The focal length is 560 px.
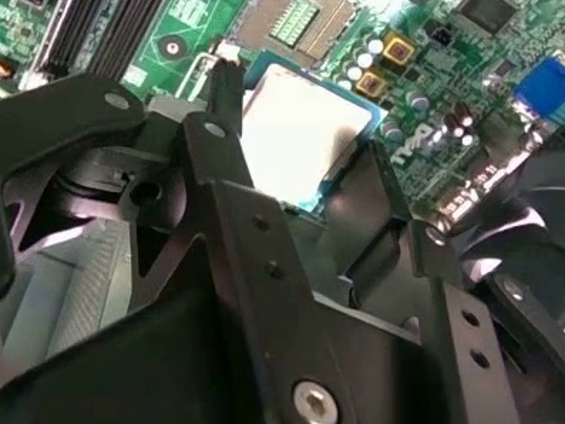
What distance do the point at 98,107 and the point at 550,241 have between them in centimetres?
16.8

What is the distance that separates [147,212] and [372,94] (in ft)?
0.53

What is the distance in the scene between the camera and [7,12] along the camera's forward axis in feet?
0.72

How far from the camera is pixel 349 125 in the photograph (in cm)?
14.7

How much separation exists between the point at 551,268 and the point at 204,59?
0.15 meters

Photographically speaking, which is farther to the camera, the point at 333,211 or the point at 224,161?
the point at 333,211

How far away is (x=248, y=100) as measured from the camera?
141mm

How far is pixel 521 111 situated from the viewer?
0.862 feet

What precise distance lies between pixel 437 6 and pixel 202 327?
20.0 centimetres

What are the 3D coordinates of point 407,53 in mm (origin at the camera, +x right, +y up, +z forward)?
(53, 68, 238)

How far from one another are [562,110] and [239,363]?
0.21 m

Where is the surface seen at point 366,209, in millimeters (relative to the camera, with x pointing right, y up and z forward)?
(20, 1, 138)

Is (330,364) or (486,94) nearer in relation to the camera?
(330,364)

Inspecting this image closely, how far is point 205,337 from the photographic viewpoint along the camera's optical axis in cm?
7.4

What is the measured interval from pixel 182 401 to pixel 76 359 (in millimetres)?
13

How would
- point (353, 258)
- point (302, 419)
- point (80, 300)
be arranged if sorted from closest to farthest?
point (302, 419) → point (353, 258) → point (80, 300)

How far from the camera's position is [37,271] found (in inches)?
12.43

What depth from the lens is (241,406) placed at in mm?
66

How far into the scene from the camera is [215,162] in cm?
10.0

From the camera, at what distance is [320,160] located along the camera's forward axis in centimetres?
15.2

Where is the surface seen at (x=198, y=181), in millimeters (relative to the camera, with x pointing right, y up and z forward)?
(-14, 5, 93)

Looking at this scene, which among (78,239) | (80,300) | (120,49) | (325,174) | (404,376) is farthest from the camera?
(78,239)

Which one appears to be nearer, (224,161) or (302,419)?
(302,419)
